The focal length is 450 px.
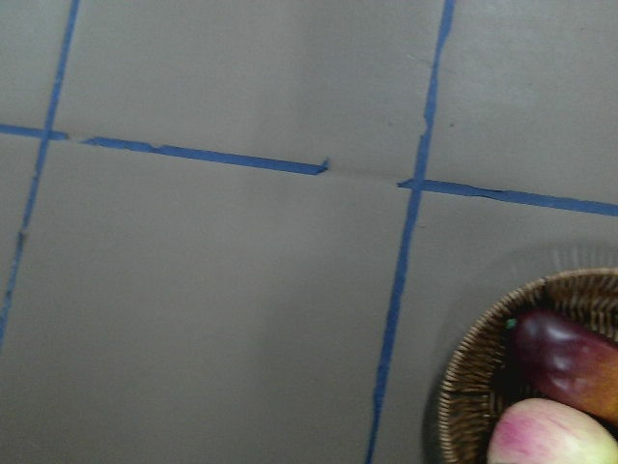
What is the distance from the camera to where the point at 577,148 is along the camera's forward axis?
0.38 meters

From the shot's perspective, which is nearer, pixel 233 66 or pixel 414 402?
pixel 414 402

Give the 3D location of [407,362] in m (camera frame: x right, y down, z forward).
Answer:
(0.084, 0.115, 0.389)

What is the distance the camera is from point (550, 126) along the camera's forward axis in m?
0.39

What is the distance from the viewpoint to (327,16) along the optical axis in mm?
436

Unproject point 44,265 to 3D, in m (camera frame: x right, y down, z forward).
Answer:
(-0.278, 0.036, 0.468)

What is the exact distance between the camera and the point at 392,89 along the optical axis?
416 millimetres

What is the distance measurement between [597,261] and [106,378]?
1.514 ft

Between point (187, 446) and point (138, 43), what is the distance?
1.343ft

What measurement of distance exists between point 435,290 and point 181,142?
0.937 feet

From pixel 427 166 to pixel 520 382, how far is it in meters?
0.20

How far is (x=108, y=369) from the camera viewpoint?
1.453ft

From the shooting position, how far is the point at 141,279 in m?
0.45

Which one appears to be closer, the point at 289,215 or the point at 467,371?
the point at 467,371

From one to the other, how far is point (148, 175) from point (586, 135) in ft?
1.34

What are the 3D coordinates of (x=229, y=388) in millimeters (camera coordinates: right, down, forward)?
(-76, 147, 418)

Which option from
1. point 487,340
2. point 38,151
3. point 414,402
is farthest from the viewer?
point 38,151

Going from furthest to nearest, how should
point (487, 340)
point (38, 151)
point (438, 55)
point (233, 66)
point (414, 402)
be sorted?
point (38, 151) → point (233, 66) → point (438, 55) → point (414, 402) → point (487, 340)

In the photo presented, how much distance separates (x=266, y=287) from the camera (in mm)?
420

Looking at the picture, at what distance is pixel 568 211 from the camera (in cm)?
37.7

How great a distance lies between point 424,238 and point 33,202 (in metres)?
0.41

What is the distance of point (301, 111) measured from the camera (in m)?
0.43

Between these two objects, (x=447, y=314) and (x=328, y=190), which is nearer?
(x=447, y=314)
